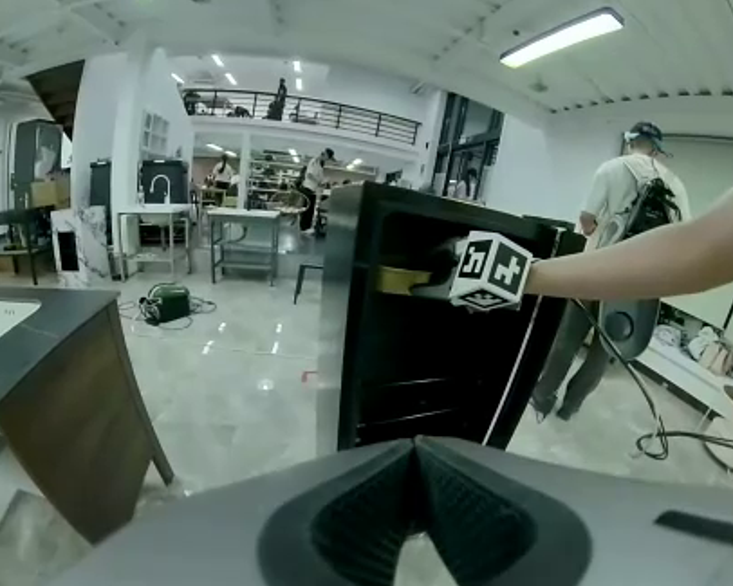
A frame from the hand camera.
* **camera-to-spot at pixel (450, 67) distance:** 8.7 ft
* **the spot at pixel (363, 74) distance from viewpoint:** 15.1 ft
* **d(the spot at pixel (363, 74), the spot at pixel (450, 67)):** 8.9 ft
* **estimated depth of the spot at pixel (266, 426):** 4.0 ft
* **the spot at pixel (168, 265) depth estimate:** 9.5 ft
* **far object the spot at pixel (165, 244) vs the spot at pixel (204, 311):** the spot at pixel (165, 244)
